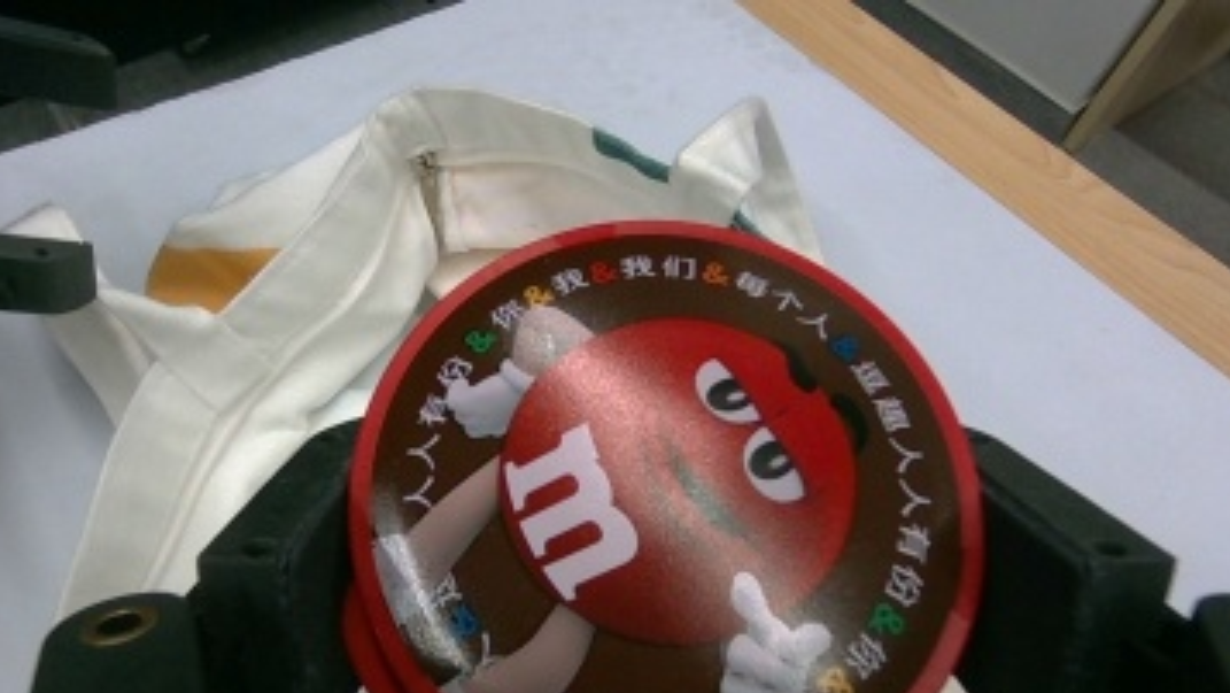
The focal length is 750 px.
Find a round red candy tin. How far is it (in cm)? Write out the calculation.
Location: (666, 525)
Opposite edges: (352, 514), (979, 531)
Size in pixels = sqrt((979 - 352)**2 + (531 - 514)**2) = 627 px
Physical size ~ 6.6 cm
Distance from the camera = focal length * physical size / size in pixels = 750 * 6.6 / 627 = 7.9 cm
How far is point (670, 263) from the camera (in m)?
0.090
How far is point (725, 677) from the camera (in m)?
0.073
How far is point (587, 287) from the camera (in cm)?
8.8
